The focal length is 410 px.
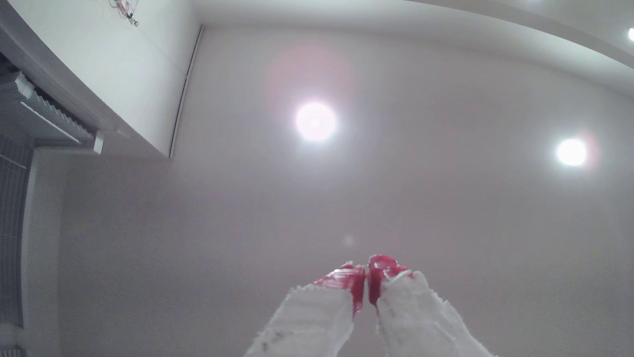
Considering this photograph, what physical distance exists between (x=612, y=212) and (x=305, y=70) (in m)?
1.729

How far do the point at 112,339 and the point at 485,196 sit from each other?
182.1cm

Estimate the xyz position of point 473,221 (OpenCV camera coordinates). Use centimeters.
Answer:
(58.7, 14.7, 162.9)

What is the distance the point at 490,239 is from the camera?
1616 mm

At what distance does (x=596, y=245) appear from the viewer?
1.615 meters

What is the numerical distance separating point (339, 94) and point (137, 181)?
0.986 m

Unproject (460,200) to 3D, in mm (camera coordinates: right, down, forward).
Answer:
(531, 56, 1645)

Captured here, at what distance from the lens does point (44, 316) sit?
1.424 meters

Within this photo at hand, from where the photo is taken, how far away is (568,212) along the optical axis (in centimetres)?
164.4

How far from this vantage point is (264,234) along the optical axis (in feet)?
5.278

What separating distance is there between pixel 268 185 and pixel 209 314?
597mm

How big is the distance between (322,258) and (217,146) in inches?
25.28

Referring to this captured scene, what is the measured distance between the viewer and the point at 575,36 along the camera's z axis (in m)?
1.532

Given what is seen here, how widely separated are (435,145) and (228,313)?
3.644 feet

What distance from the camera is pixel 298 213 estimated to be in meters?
1.627

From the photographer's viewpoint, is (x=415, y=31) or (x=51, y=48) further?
(x=415, y=31)

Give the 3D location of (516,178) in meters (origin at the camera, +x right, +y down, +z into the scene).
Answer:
(0.822, -0.036, 1.670)

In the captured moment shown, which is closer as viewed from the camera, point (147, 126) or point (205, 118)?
point (147, 126)

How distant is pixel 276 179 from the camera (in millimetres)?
1652

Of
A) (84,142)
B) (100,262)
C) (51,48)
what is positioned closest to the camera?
(51,48)

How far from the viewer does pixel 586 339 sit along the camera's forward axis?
1520 mm

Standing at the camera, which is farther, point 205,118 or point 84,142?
point 205,118

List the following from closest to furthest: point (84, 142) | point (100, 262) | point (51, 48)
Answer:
point (51, 48)
point (84, 142)
point (100, 262)
